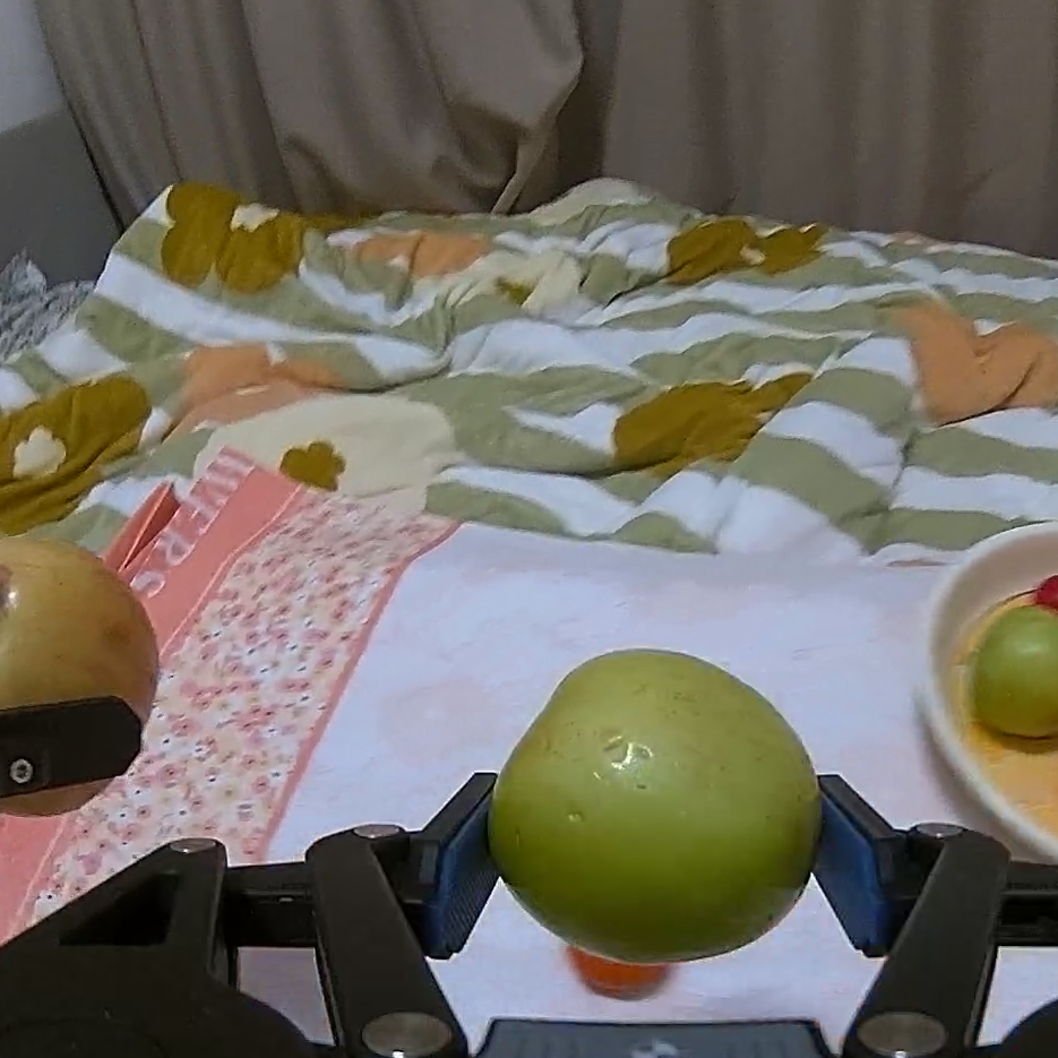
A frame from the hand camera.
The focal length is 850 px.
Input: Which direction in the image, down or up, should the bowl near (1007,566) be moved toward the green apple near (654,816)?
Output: down
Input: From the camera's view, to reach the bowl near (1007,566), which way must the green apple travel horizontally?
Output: right
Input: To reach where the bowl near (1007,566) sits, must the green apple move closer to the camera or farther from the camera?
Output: farther
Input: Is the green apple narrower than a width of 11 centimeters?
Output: yep
